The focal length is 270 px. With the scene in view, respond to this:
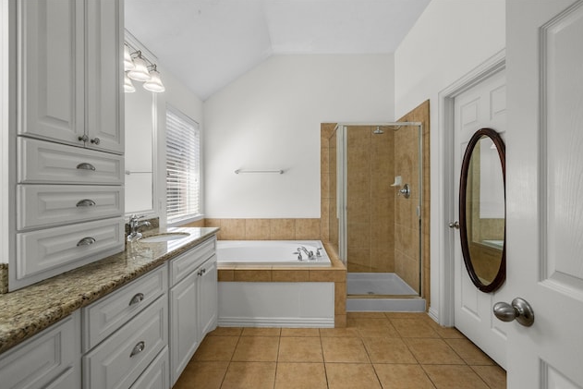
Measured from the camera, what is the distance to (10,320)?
0.66 metres

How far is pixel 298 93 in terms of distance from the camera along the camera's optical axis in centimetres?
341

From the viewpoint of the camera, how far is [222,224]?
11.3 feet

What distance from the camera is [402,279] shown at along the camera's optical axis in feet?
9.49

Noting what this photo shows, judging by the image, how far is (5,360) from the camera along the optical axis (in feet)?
2.04

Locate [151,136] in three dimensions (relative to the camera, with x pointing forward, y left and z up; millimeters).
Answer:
(2350, 1205, 502)

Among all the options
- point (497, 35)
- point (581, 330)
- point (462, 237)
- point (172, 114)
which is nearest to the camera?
point (581, 330)

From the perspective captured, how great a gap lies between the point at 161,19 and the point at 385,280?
10.4 feet

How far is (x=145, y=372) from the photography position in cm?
120

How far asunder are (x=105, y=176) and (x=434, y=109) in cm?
247

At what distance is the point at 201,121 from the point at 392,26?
239 centimetres

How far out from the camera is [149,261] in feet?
4.02

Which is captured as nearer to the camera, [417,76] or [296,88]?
[417,76]

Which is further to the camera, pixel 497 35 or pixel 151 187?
pixel 151 187

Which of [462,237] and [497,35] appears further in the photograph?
[462,237]

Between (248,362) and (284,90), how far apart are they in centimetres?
291

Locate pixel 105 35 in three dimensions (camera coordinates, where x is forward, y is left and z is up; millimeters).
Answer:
(1209, 826, 707)

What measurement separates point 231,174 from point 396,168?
195cm

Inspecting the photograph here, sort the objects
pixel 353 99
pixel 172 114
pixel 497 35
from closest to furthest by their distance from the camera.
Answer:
pixel 497 35
pixel 172 114
pixel 353 99

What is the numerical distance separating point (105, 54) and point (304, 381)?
79.6 inches

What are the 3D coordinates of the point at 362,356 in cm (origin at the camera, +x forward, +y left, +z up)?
(190, -50, -113)

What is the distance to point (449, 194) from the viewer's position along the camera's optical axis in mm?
2247

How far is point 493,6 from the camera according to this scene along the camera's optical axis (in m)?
1.68
